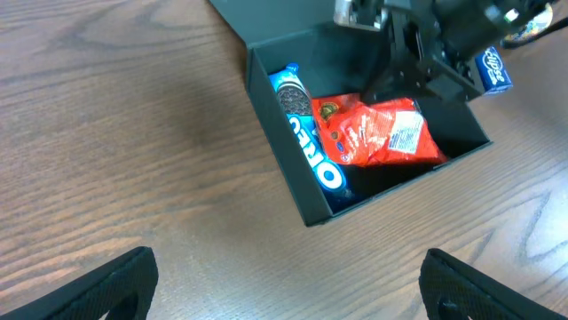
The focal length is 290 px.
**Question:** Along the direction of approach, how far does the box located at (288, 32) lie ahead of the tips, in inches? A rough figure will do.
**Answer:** 10

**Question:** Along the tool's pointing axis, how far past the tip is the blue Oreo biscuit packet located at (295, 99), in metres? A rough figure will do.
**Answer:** 0.24

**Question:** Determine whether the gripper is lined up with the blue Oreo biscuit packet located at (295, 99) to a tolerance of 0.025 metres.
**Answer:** yes

